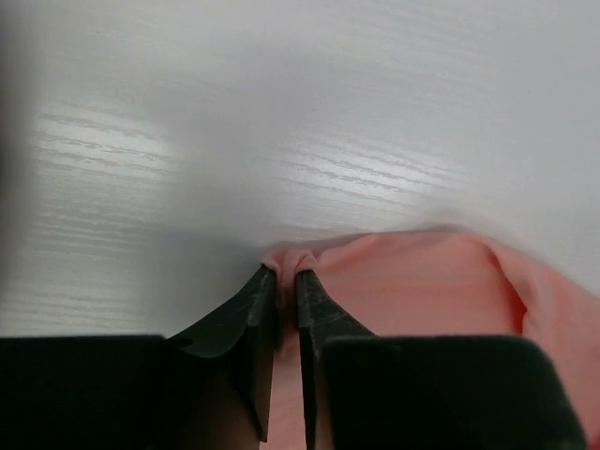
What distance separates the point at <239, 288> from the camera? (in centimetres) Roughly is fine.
approx. 15 cm

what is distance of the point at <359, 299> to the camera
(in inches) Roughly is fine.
approx. 6 in

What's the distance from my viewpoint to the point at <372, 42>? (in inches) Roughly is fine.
approx. 5 in

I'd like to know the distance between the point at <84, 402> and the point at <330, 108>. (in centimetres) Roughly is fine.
approx. 13 cm

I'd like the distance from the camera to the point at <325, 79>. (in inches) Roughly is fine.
approx. 5 in

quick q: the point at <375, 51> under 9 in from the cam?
yes

